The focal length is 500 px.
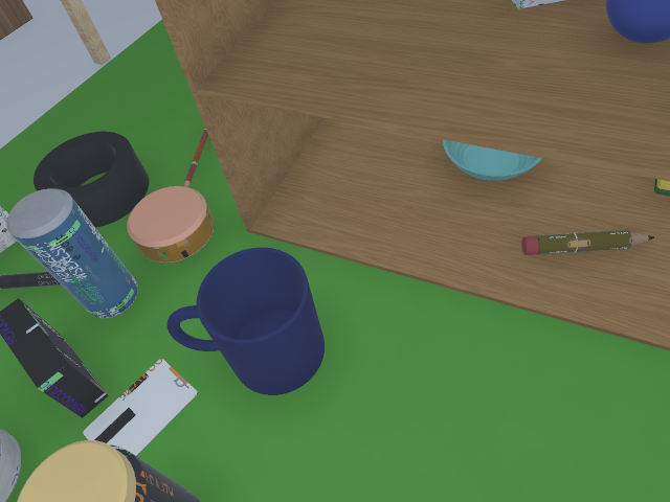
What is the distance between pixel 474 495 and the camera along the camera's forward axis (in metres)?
0.36

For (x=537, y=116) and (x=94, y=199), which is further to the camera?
(x=94, y=199)

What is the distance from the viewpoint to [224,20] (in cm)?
40.6

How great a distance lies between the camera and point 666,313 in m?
0.42

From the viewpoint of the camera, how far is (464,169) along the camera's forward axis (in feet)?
1.69

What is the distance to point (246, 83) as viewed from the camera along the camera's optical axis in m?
0.39

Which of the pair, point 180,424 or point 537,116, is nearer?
point 537,116

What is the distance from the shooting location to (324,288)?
0.48m

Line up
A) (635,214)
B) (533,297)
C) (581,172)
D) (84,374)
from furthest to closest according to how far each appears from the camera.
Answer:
(581,172) > (635,214) > (533,297) > (84,374)

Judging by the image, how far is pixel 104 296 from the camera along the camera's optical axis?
0.46 metres

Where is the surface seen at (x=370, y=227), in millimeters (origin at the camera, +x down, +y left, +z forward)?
(-24, -36, 516)

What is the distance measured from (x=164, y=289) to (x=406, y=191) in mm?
273

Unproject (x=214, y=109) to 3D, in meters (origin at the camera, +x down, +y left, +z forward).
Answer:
(-0.121, 0.103, 0.423)

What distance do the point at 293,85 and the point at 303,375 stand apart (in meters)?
0.23

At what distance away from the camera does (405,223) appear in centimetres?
51.4

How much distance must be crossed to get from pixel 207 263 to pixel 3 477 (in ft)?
0.80

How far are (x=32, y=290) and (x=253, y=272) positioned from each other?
10.68 inches
